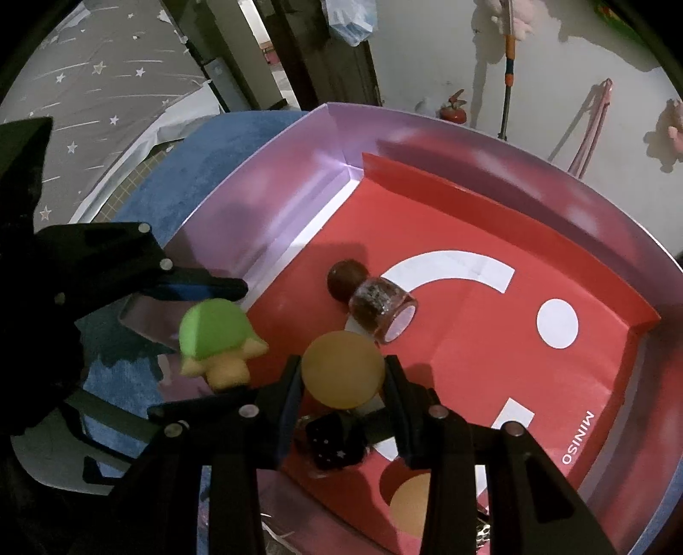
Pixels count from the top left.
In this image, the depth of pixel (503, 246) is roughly 0.15 m.
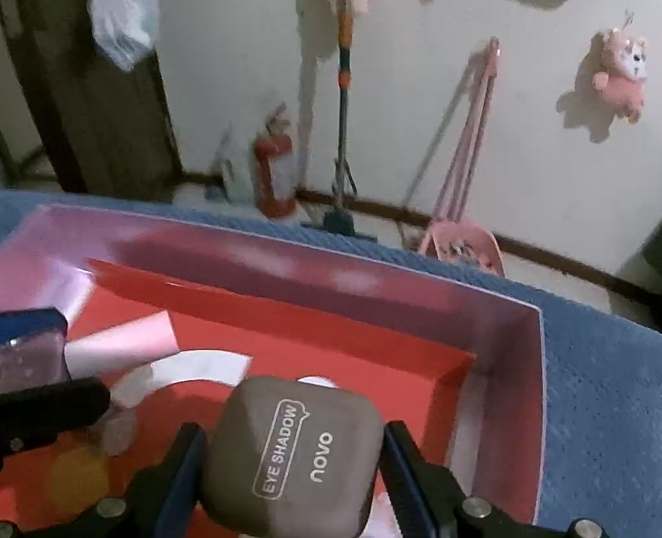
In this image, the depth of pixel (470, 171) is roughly 1.17 m.
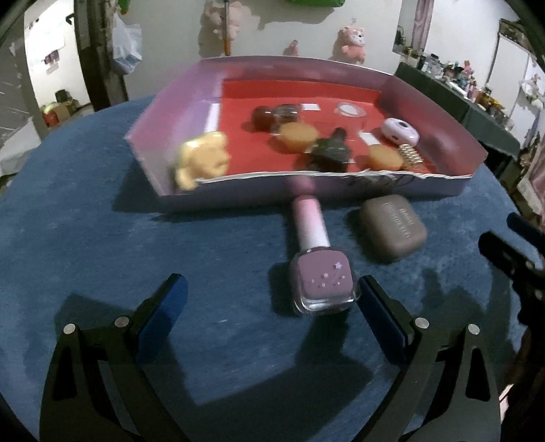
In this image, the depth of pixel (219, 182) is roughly 0.11 m.
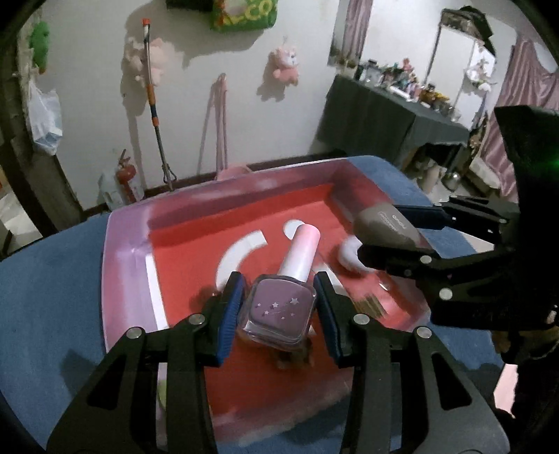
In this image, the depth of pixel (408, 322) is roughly 0.19 m.
